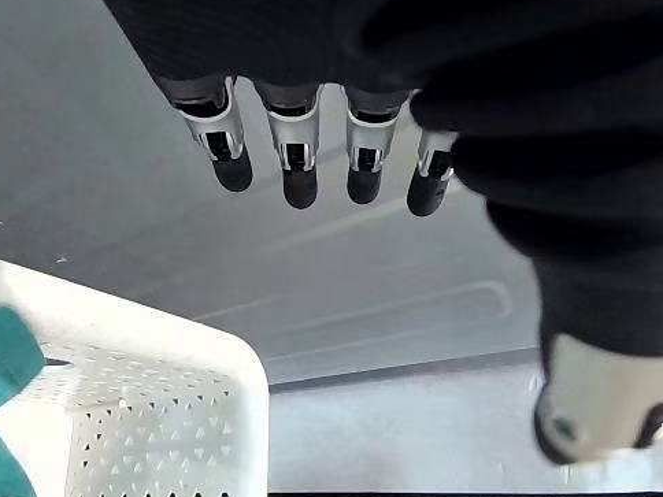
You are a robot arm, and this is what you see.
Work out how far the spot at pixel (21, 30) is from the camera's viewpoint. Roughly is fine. 12 cm
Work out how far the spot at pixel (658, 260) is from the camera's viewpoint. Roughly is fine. 4 cm
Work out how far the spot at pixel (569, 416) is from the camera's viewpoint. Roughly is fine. 7 cm
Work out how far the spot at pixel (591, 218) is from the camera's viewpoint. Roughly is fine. 4 cm
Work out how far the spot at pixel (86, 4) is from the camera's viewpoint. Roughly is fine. 12 cm
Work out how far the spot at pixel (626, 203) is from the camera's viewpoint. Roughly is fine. 4 cm
